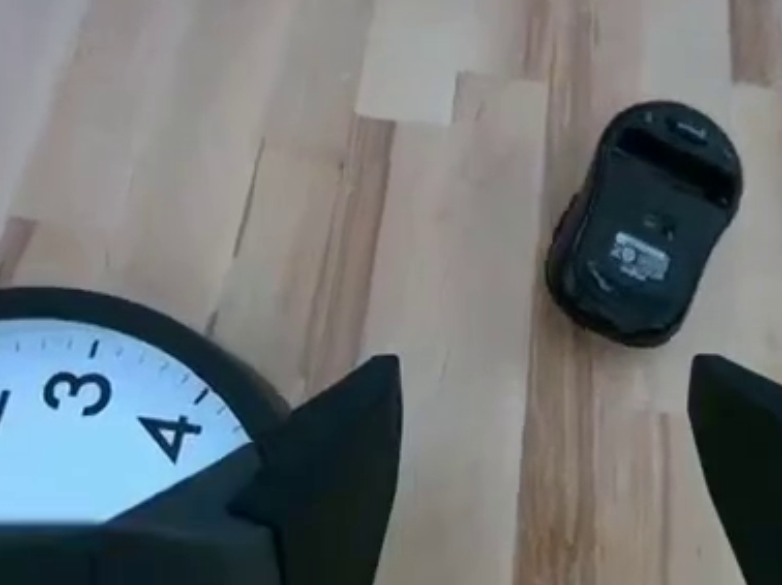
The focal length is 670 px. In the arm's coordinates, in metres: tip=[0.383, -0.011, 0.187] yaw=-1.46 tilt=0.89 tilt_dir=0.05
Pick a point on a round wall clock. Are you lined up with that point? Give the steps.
Round wall clock: at (11, 412)
Where the gripper would land if it went straight down: (484, 554)
Gap right in the image ≈ -0.168 m
Gap up in the image ≈ 0.038 m
Image right, in the arm's axes = (cos(yaw), sin(yaw)) = (cos(-1.46), sin(-1.46)) = (0.111, -0.994)
Image up, in the arm's axes = (-sin(yaw), cos(yaw)) = (0.994, 0.111)
Move = gap right × image right + gap up × image up = -0.168 × (0.111, -0.994) + 0.038 × (0.994, 0.111) = (0.019, 0.171) m
Goal = tip + move = (0.383, -0.011) + (0.019, 0.171) = (0.402, 0.160) m
Length of the move = √(0.019² + 0.171²) = 0.172 m
Lined up (within 0.02 m)? 0.172 ≥ 0.02, so no
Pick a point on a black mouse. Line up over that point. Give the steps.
Black mouse: at (644, 218)
Where the gripper would land if it went straight down: (484, 554)
Gap right in the image ≈ 0.058 m
Gap up in the image ≈ 0.117 m
Image right, in the arm's axes = (cos(yaw), sin(yaw)) = (cos(-1.46), sin(-1.46)) = (0.111, -0.994)
Image up, in the arm's axes = (-sin(yaw), cos(yaw)) = (0.994, 0.111)
Move = gap right × image right + gap up × image up = 0.058 × (0.111, -0.994) + 0.117 × (0.994, 0.111) = (0.123, -0.045) m
Goal = tip + move = (0.383, -0.011) + (0.123, -0.045) = (0.506, -0.056) m
Length of the move = √(0.123² + (-0.045)²) = 0.131 m
Already lined up (within 0.02 m)? 0.131 ≥ 0.02, so no
